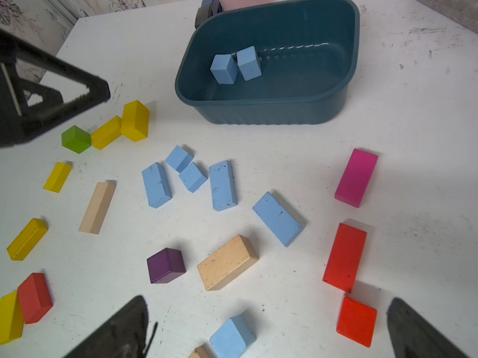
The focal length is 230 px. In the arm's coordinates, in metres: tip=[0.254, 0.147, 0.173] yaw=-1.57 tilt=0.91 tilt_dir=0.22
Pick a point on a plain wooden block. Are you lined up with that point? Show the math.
Plain wooden block: pixel (234, 257)
Going straight down, the gripper lands at: (310, 297)
Offset right in the image ≈ -0.077 m
Offset up in the image ≈ 0.037 m
Image right, in the arm's axes = (cos(yaw), sin(yaw)) = (cos(-1.57), sin(-1.57)) = (0.001, -1.000)
Image up, in the arm's axes = (-sin(yaw), cos(yaw)) = (1.000, 0.001)
Move = offset right × image right + offset up × image up = -0.077 × (0.001, -1.000) + 0.037 × (1.000, 0.001) = (0.037, 0.077) m
Target = tip + move = (0.254, 0.147) + (0.037, 0.077) = (0.291, 0.224) m
Length of the move = √(0.037² + 0.077²) = 0.085 m
Lined up (within 0.02 m)? 0.085 ≥ 0.02, so no
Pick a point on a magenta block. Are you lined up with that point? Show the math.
Magenta block: pixel (360, 166)
Going straight down, the gripper lands at: (310, 297)
Offset right in the image ≈ 0.068 m
Offset up in the image ≈ 0.131 m
Image right, in the arm's axes = (cos(yaw), sin(yaw)) = (cos(-1.57), sin(-1.57)) = (0.001, -1.000)
Image up, in the arm's axes = (-sin(yaw), cos(yaw)) = (1.000, 0.001)
Move = offset right × image right + offset up × image up = 0.068 × (0.001, -1.000) + 0.131 × (1.000, 0.001) = (0.131, -0.068) m
Target = tip + move = (0.254, 0.147) + (0.131, -0.068) = (0.385, 0.079) m
Length of the move = √(0.131² + (-0.068)²) = 0.148 m
Lined up (within 0.02 m)? 0.148 ≥ 0.02, so no
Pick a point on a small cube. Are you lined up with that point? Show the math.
Small cube: pixel (223, 66)
Going straight down, the gripper lands at: (310, 297)
Offset right in the image ≈ -0.113 m
Offset up in the image ≈ 0.309 m
Image right, in the arm's axes = (cos(yaw), sin(yaw)) = (cos(-1.57), sin(-1.57)) = (0.001, -1.000)
Image up, in the arm's axes = (-sin(yaw), cos(yaw)) = (1.000, 0.001)
Move = offset right × image right + offset up × image up = -0.113 × (0.001, -1.000) + 0.309 × (1.000, 0.001) = (0.309, 0.113) m
Target = tip + move = (0.254, 0.147) + (0.309, 0.113) = (0.563, 0.260) m
Length of the move = √(0.309² + 0.113²) = 0.329 m
Lined up (within 0.02 m)? 0.329 ≥ 0.02, so no
